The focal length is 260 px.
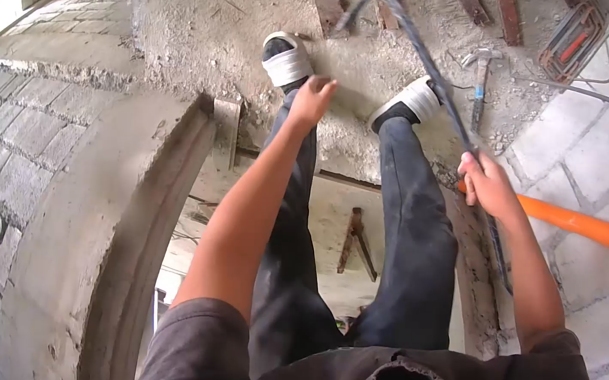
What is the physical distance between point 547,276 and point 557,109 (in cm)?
67.6

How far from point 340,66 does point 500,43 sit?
49.1cm

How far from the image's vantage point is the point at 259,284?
398 mm

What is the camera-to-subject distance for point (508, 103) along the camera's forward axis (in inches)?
25.55

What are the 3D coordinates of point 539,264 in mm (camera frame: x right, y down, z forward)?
(349, 121, 266)

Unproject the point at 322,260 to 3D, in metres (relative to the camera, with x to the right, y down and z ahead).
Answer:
(0.120, 0.483, 1.757)

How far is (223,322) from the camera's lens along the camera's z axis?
22.2 cm

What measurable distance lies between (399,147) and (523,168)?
0.54 metres

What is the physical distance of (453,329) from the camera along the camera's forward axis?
610 mm

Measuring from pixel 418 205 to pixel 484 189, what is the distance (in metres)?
0.20

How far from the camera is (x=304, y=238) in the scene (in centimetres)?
46.5

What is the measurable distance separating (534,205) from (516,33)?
18.76 inches

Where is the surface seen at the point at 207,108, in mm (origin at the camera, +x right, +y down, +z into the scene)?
(-331, -269, 818)

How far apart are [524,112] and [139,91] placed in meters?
1.35

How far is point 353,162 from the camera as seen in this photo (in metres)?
0.97

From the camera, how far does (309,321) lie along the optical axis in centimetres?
39.6

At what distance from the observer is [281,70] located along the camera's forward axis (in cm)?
62.3

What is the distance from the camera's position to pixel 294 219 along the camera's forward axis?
45.1cm
